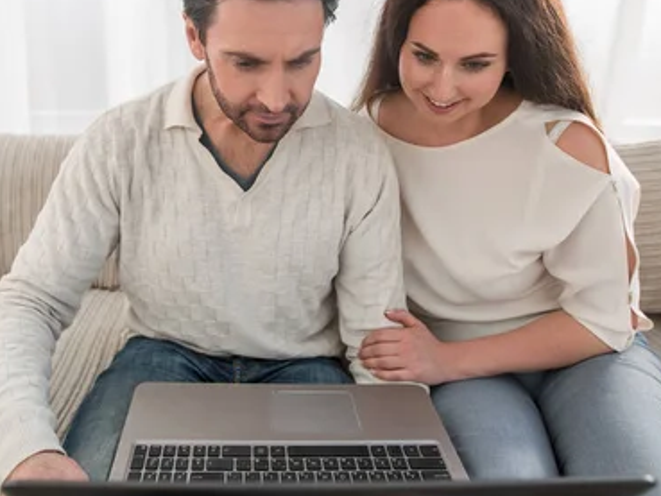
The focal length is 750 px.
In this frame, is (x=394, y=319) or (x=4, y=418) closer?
(x=4, y=418)

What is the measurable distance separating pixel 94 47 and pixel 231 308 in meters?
1.04

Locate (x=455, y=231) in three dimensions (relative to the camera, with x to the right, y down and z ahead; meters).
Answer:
(0.20, -0.03, 1.20)

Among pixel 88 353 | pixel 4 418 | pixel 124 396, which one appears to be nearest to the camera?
pixel 4 418

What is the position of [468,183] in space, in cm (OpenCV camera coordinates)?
(22, -10, 119)

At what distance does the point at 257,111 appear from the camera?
3.13 ft

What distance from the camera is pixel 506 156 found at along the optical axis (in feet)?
3.85

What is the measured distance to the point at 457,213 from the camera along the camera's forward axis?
119 centimetres

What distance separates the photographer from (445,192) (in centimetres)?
120

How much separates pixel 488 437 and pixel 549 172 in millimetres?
404

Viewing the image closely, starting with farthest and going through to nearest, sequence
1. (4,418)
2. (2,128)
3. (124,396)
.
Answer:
(2,128)
(124,396)
(4,418)

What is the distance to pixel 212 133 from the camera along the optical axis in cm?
107

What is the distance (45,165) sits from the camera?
157 cm

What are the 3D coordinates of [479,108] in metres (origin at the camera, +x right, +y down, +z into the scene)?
(0.23, -0.22, 1.16)

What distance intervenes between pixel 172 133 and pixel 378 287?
372 millimetres

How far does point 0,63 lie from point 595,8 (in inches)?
59.0

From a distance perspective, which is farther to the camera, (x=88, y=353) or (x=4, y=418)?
(x=88, y=353)

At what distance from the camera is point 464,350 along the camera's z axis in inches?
45.8

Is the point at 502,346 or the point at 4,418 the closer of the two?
the point at 4,418

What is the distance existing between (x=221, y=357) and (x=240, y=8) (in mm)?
526

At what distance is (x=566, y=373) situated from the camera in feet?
3.90

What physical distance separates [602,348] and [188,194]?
0.67m

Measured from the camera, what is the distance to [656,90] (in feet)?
6.77
